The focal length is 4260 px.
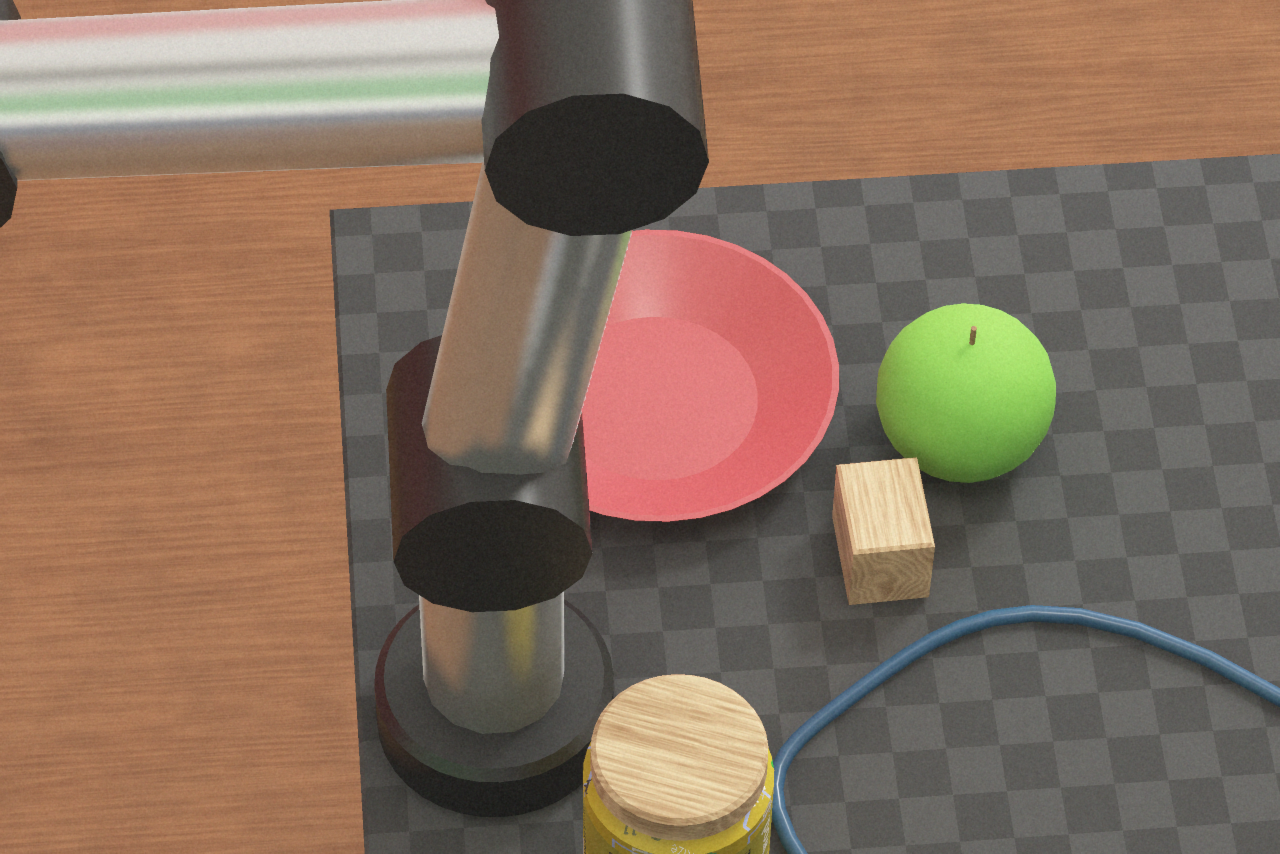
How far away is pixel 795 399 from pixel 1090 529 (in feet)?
0.455

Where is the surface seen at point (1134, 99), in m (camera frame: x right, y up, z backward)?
(0.363, 0.240, -3.129)

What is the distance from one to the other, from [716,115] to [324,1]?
31.0 centimetres

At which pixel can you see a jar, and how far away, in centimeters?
(678,772), 161.5 centimeters

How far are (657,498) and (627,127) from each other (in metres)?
0.433

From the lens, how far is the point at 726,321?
1.874m

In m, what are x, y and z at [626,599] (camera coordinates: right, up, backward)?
(-0.006, -0.073, -1.795)

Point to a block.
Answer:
[883, 531]

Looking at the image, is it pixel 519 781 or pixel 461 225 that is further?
pixel 461 225

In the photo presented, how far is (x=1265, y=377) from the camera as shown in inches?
73.56

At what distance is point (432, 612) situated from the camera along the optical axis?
5.459 ft

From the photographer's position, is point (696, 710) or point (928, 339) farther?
point (928, 339)

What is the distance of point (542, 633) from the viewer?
1670 mm

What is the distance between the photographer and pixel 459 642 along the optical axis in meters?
1.665

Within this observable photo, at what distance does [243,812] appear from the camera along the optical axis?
9.058ft

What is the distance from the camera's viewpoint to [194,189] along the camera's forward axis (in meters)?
3.068

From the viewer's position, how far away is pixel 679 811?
1.605 meters

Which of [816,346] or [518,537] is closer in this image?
[518,537]

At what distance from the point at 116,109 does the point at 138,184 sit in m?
1.620
